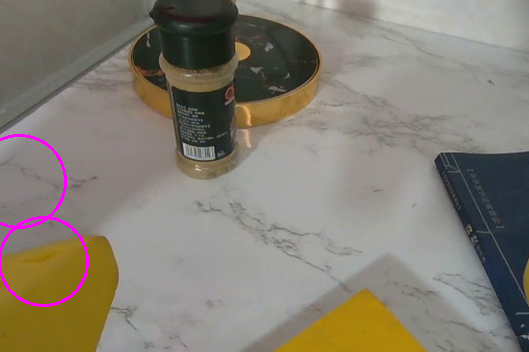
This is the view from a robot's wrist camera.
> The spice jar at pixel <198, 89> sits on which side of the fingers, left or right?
Left.
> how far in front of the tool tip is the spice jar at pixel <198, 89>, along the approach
Around 12.7cm.
